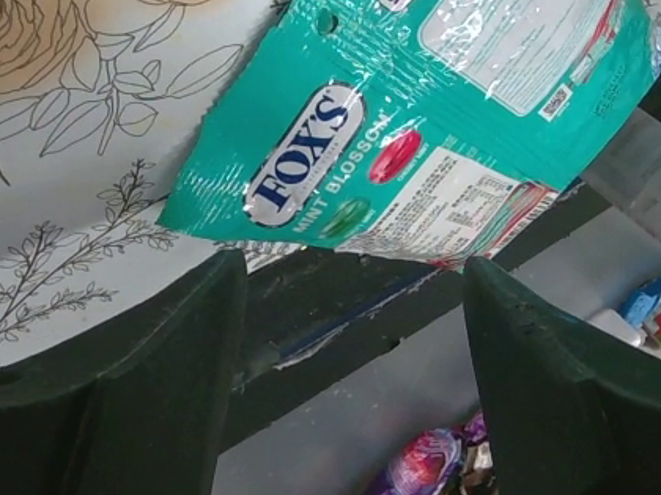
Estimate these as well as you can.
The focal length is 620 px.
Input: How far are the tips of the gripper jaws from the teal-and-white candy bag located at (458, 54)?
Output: 0.061 m
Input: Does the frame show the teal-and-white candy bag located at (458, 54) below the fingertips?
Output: no
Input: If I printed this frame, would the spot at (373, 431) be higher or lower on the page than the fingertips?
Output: lower
